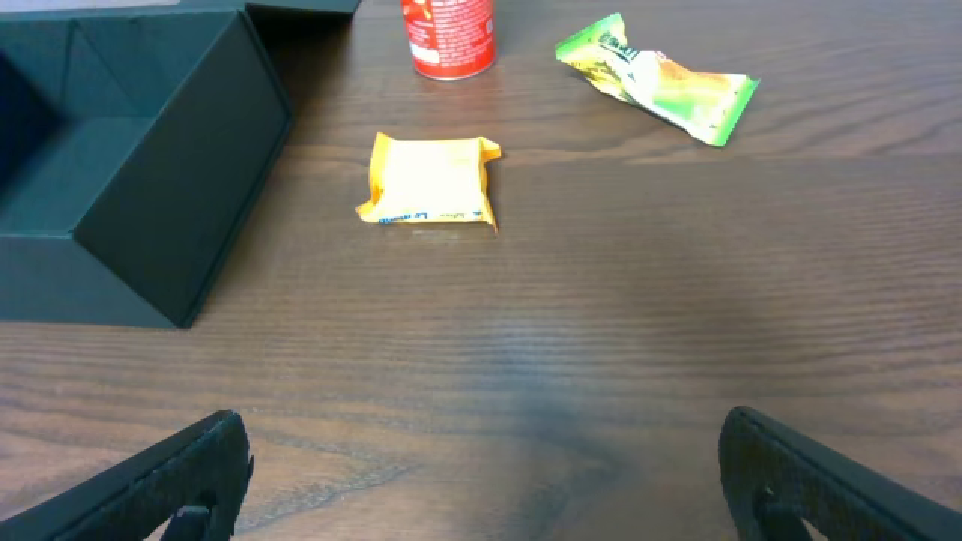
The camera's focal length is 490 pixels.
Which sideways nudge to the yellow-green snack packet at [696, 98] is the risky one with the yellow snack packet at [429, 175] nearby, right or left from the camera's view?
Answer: left
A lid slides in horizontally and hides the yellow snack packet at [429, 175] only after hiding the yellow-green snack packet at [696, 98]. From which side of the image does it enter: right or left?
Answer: right
